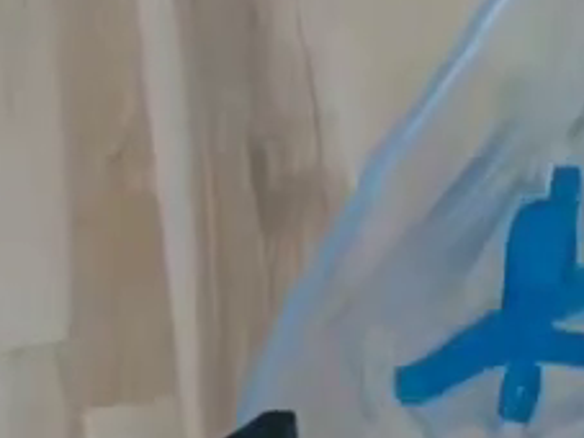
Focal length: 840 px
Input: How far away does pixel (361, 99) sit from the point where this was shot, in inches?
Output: 15.6in
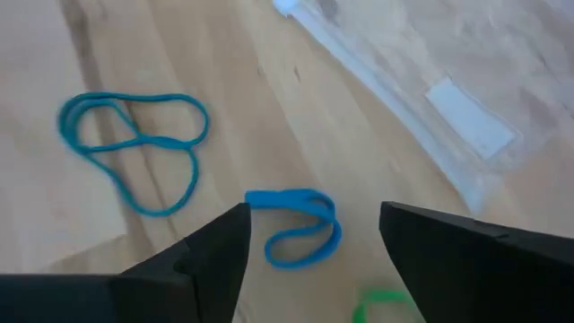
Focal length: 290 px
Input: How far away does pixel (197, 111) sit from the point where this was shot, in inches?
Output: 5.7in
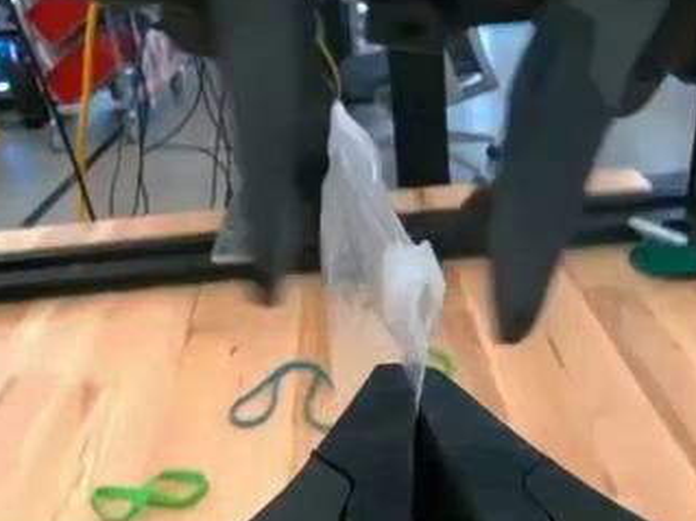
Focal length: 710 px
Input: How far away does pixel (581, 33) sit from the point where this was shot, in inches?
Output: 4.4in
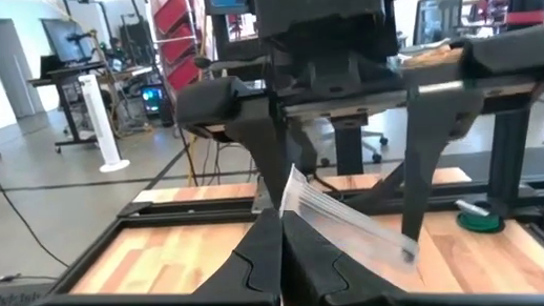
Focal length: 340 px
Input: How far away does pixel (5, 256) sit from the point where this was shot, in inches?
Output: 80.3in
